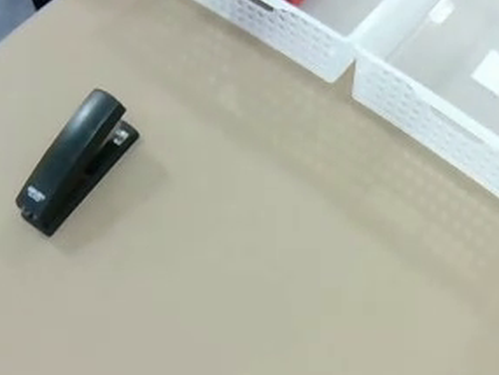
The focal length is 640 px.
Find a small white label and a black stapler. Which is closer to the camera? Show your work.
Small white label: at (498, 72), depth ≈ 57.5 cm
Black stapler: at (97, 135), depth ≈ 48.8 cm
Depths: 48.8 < 57.5
Closer: black stapler
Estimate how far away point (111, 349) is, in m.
0.471
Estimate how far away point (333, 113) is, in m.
0.556
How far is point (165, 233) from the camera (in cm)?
50.9
